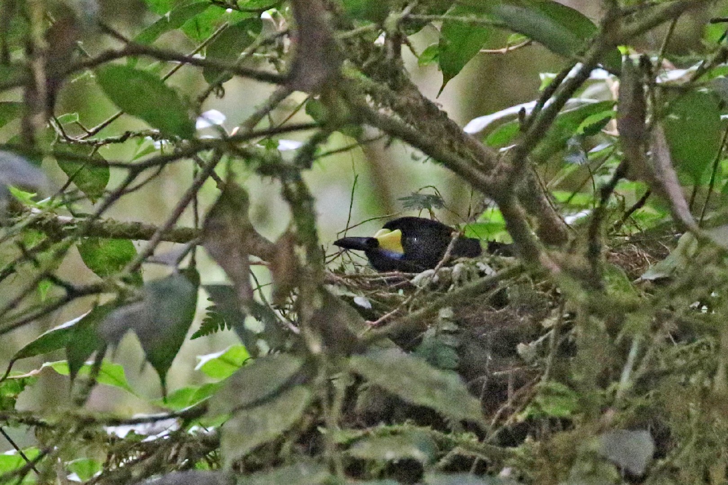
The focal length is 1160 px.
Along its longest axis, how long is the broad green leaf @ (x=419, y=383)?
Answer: 0.100 m
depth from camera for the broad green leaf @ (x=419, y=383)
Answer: 0.841 m
